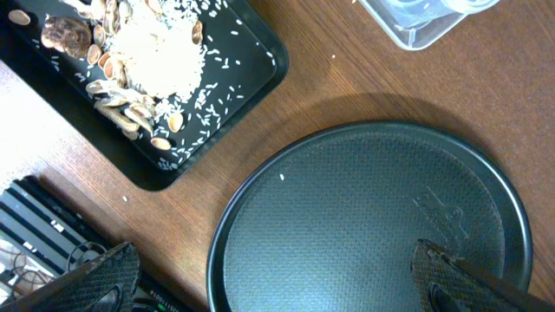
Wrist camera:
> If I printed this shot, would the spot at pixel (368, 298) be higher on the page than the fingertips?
No.
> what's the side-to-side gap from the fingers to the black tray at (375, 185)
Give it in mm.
107 mm right, approximately.
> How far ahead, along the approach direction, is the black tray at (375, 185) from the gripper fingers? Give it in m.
Roughly 0.196 m.
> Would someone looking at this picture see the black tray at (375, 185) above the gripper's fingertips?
Yes.
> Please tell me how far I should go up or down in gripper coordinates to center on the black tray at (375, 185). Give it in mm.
It's 94 mm down.
